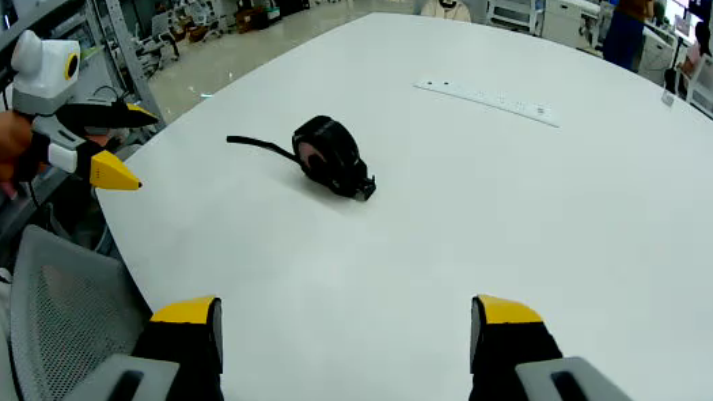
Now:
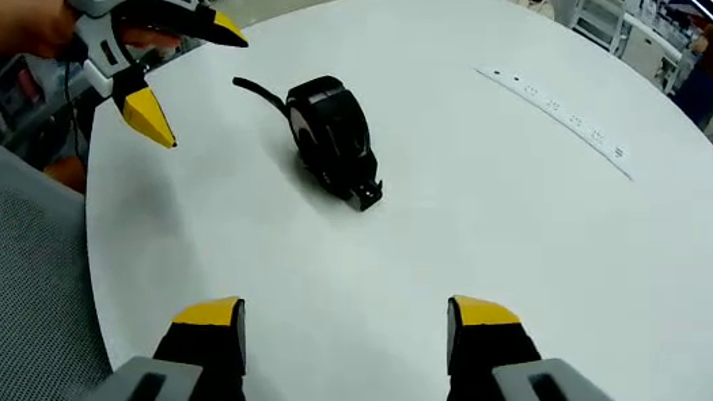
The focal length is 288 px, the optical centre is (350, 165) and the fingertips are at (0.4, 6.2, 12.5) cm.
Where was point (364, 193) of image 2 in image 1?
[364, 187]
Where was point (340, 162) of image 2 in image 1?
[344, 170]
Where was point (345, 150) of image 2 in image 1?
[347, 161]
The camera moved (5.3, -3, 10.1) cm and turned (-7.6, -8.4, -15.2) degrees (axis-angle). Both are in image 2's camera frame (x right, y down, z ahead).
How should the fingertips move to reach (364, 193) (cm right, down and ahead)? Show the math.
Same point in image 1: (364, 187)
Lens distortion: small
Corrected for the turn = (364, 187) rotated by (7.6, 8.4, 15.2) degrees = (405, 158)
Shift in x = 405 - 364 = 41 px
Pixels from centre = 405 - 350 = 55 px
Depth = (focal length · move right - pixels from centre · move ahead) / shift = (288 · 5.3 - 55 · 10.1) / 41 = (1526.4 - 555.5) / 41 = 970.9 / 41 = 23.7 cm
Right of the camera = (x - centre x) · depth / focal length = (364 - 350) · 23.7 / 288 = 1.2 cm
Down from the camera = (y - centre y) · depth / focal length = (193 - 165) · 23.7 / 288 = 2.3 cm
From the fingertips = (right, down, depth) - fingertips = (1.2, 2.3, 23.7) - (0.4, 6.2, 12.5) = (0.8, -3.9, 11.2) cm
Between the fingers? no
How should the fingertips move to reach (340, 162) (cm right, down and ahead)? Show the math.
Same point in image 1: (344, 170)
Lens distortion: small
Corrected for the turn = (344, 170) rotated by (7.6, 8.4, 15.2) degrees = (390, 136)
Shift in x = 390 - 340 = 50 px
Pixels from centre = 390 - 350 = 40 px
Depth = (focal length · move right - pixels from centre · move ahead) / shift = (288 · 5.3 - 40 · 10.1) / 50 = (1526.4 - 404) / 50 = 1122.4 / 50 = 22.4 cm
Right of the camera = (x - centre x) · depth / focal length = (340 - 350) · 22.4 / 288 = -0.8 cm
Down from the camera = (y - centre y) · depth / focal length = (162 - 165) · 22.4 / 288 = -0.2 cm
From the fingertips = (right, down, depth) - fingertips = (-0.8, -0.2, 22.4) - (0.4, 6.2, 12.5) = (-1.2, -6.4, 9.9) cm
Between the fingers? no
